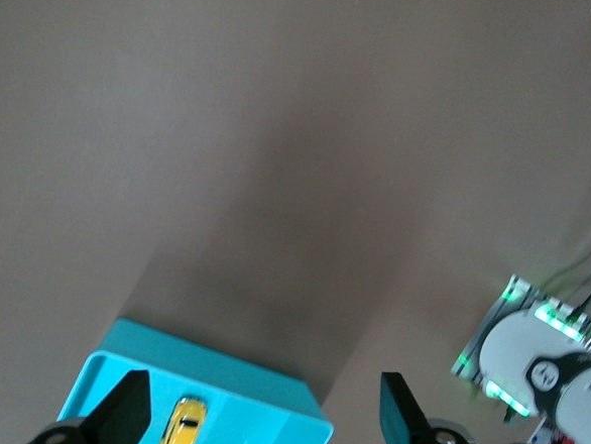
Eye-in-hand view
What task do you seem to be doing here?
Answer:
Moving a toy car into or out of a bin
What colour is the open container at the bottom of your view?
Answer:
Bright blue
Figure out the depth difference between the yellow beetle car at (182, 429) and the closer spot at (141, 61)
I need it in cm. Round it.
Answer:
8
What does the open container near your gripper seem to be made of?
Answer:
It seems to be made of plastic.
Distance of the yellow beetle car at (182, 429) relative to the spot at (66, 345) in cm? Round it.
Answer:
19
Measured from the camera, is the spot at (453, 328) farther than the spot at (138, 258)? (Y/N)
Answer:
Y.
